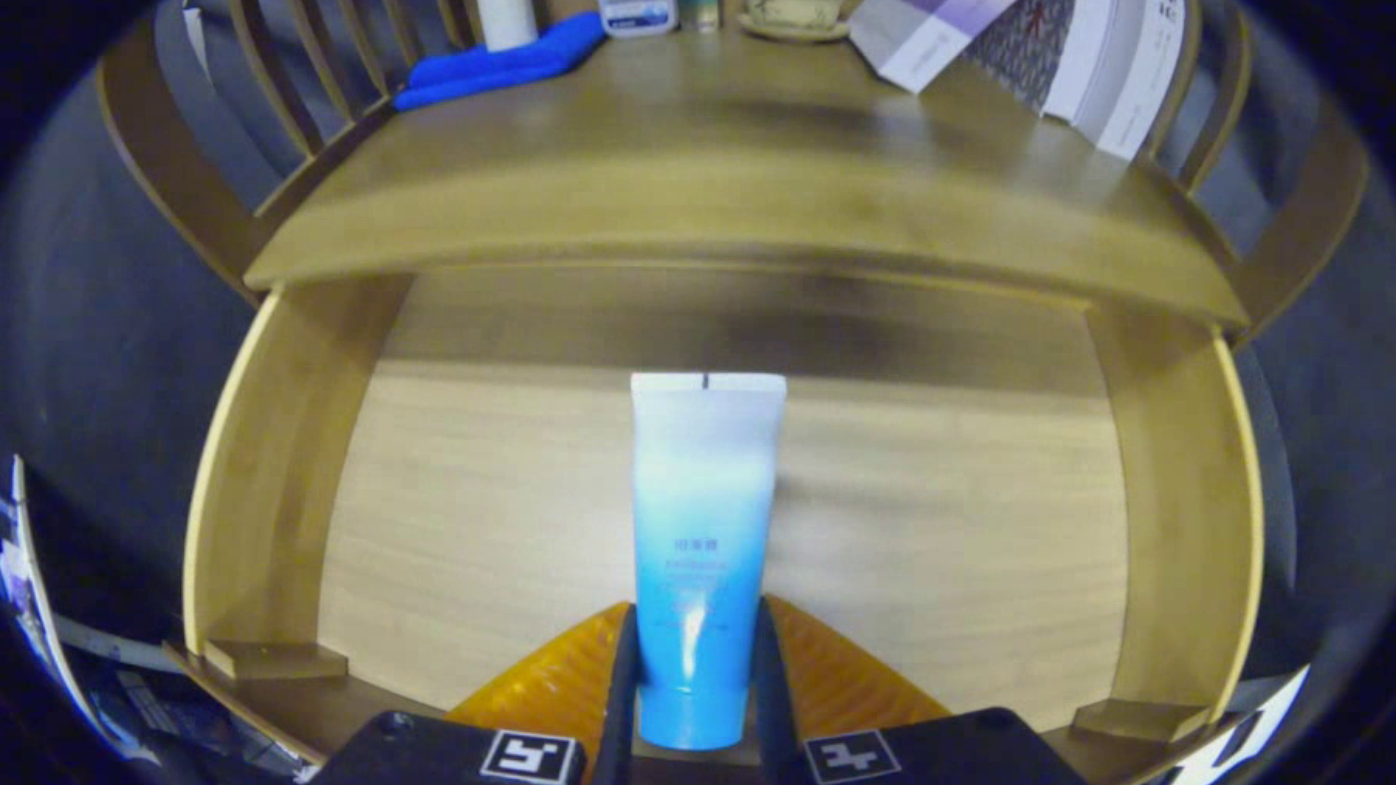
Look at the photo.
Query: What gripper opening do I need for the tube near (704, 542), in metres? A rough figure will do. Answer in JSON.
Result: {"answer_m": 0.03}
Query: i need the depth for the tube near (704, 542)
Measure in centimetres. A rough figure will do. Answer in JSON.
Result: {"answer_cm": 12}
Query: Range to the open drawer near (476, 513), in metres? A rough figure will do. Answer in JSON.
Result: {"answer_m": 0.23}
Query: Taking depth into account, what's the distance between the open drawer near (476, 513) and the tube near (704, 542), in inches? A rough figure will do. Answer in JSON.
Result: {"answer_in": 7}
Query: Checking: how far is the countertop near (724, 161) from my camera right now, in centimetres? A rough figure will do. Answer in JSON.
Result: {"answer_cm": 18}
